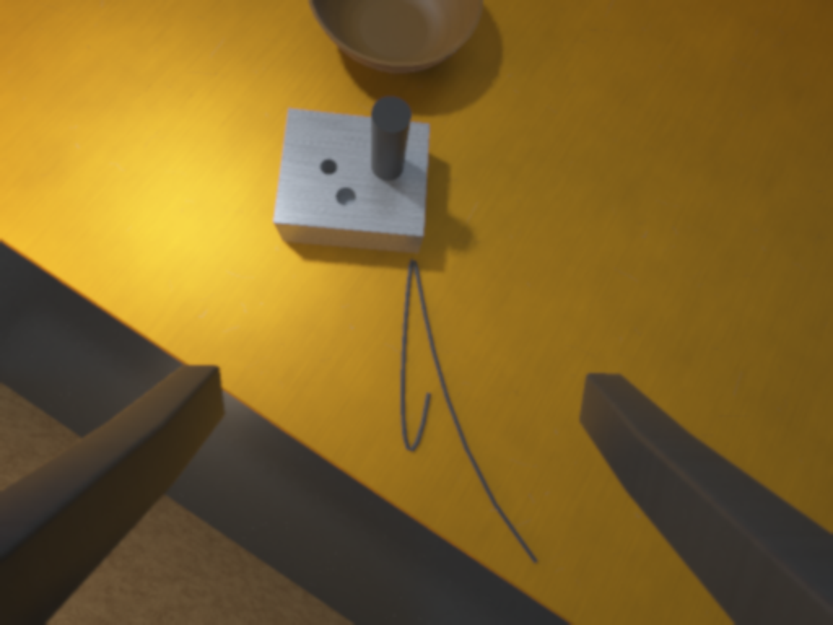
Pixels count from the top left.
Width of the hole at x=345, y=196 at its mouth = 16 mm
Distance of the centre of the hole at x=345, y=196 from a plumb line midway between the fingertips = 158 mm
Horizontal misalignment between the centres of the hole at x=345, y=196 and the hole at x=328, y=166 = 27 mm
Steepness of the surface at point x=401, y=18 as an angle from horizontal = 0°
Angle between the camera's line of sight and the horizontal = 77°
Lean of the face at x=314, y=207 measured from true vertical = 90°
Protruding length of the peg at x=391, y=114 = 64 mm
